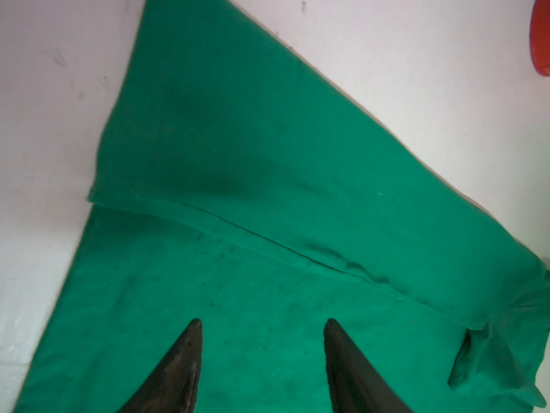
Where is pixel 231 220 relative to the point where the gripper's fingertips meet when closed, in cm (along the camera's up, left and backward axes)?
(4.2, 2.0, -4.4)

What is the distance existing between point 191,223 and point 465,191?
267mm

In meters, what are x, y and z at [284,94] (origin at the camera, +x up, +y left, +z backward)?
(0.064, -0.005, -0.142)

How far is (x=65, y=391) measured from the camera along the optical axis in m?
0.114

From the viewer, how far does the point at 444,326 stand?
10.29 inches

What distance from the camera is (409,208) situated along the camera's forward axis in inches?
8.07

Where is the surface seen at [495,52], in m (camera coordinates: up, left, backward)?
(0.140, -0.214, -0.234)

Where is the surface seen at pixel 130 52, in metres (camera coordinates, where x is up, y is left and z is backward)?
(0.070, 0.070, -0.107)

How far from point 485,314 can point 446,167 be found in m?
0.191

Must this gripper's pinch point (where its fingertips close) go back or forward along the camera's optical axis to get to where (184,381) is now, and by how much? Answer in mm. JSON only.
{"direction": "back", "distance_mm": 19}

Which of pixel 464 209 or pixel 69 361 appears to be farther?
pixel 464 209

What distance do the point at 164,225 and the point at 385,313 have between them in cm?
19.8

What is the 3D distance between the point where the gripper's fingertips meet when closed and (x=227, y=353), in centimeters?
7.4

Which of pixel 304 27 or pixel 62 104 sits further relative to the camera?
pixel 304 27

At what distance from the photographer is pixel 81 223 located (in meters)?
0.109

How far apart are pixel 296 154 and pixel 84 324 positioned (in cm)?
14.6

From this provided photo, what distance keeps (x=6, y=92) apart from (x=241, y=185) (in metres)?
0.109

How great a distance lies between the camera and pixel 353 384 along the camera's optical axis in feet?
0.221

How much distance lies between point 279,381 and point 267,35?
0.712 feet

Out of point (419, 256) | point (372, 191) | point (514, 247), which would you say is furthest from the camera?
point (514, 247)

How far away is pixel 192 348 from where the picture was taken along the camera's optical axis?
82 mm

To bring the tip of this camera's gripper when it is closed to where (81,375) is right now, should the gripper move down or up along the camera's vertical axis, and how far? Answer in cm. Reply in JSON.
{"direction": "down", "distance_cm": 3.3}

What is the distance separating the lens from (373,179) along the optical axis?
182mm

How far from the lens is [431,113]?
0.207 m

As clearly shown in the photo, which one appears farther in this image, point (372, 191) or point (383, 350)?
point (383, 350)

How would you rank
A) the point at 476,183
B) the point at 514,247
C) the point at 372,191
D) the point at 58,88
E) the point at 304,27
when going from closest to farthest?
the point at 58,88 < the point at 304,27 < the point at 372,191 < the point at 476,183 < the point at 514,247

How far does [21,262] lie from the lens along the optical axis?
10.1cm
